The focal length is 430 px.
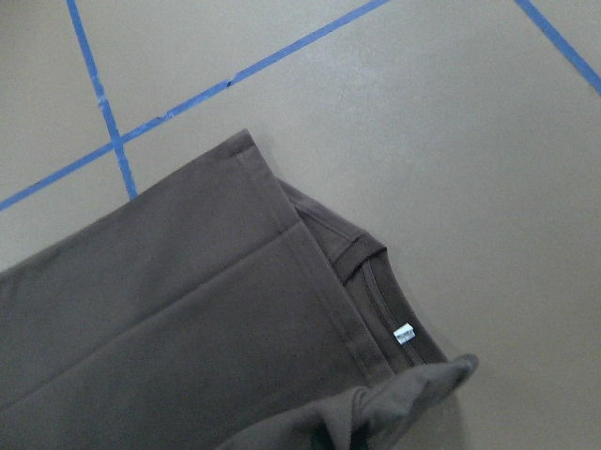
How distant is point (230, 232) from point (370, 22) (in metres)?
0.24

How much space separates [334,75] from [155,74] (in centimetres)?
19.1

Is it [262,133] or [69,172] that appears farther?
[69,172]

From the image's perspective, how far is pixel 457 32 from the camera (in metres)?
0.39

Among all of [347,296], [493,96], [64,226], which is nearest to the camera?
[347,296]

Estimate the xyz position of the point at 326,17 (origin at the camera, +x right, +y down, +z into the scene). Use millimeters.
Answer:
(24, -204, 429)

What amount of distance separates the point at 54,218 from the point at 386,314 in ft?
1.07

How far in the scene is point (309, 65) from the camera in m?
0.41

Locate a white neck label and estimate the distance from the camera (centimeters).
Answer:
(404,335), 32.0 centimeters

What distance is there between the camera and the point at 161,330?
361mm

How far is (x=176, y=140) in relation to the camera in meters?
0.42

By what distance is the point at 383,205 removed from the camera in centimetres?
35.5

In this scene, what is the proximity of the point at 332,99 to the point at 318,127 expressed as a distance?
3.1 centimetres

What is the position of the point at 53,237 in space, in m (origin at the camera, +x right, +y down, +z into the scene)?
(-0.238, 0.013, 0.415)

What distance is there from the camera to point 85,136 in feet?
1.47

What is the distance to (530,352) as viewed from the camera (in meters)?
0.30

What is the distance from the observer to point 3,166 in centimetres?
45.9

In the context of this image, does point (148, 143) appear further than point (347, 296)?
Yes
